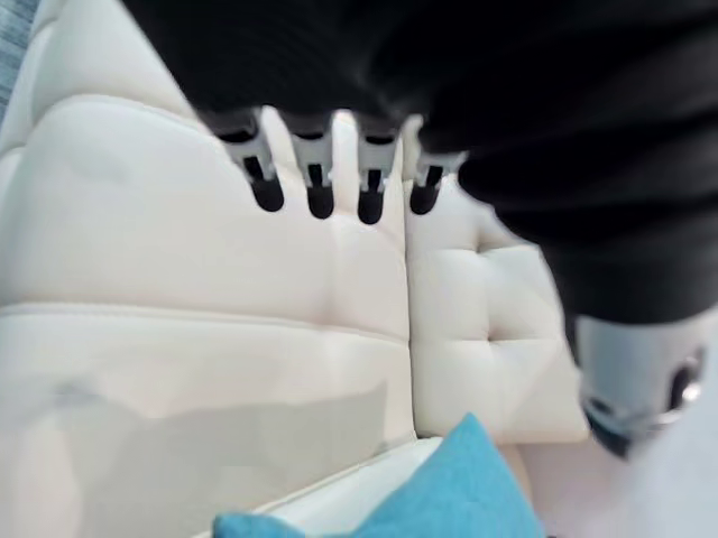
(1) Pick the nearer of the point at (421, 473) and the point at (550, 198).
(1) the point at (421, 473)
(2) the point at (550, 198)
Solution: 2
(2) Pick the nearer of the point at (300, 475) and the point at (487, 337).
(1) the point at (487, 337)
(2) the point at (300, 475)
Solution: 2
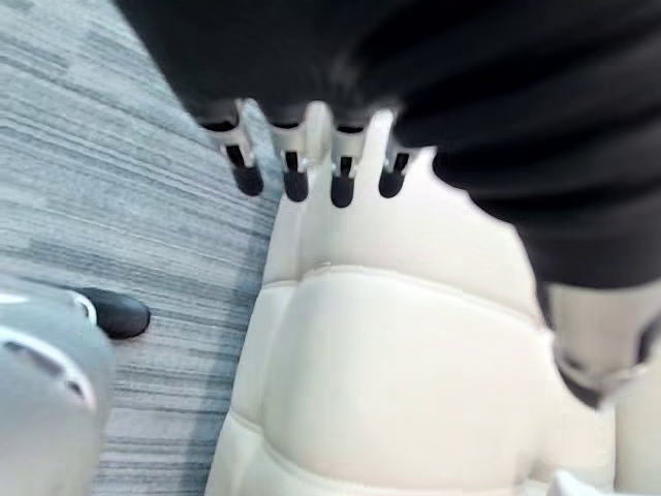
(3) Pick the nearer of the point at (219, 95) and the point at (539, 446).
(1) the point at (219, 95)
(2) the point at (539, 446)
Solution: 1
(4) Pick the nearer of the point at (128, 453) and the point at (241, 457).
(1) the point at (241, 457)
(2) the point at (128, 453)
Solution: 1
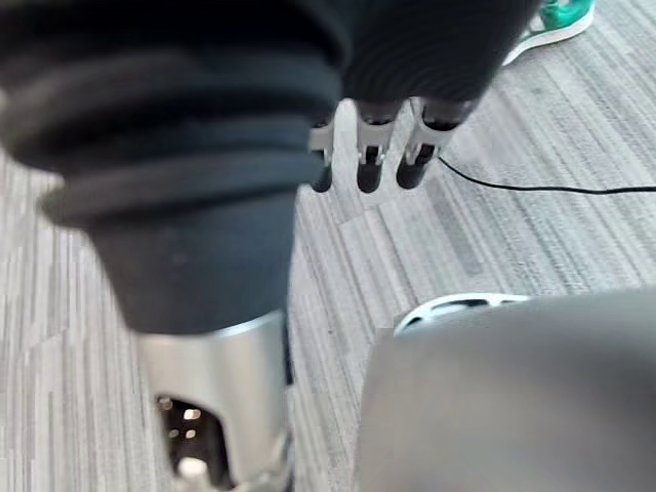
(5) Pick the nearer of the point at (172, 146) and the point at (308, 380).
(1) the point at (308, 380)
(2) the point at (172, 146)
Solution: 2
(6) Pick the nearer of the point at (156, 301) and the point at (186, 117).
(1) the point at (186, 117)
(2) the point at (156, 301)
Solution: 1
